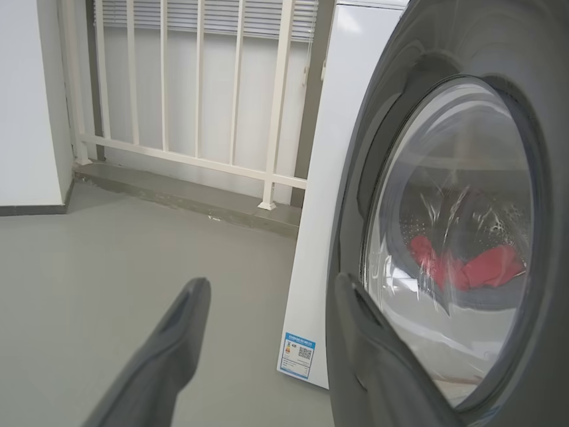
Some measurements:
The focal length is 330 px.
Any idea how wide the small blue label @ (297, 355) is? [cm] Format: JSON
=> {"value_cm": 6.4}
Depth reading at the small blue label @ (297, 355)? [cm] Format: JSON
=> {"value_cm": 64.8}
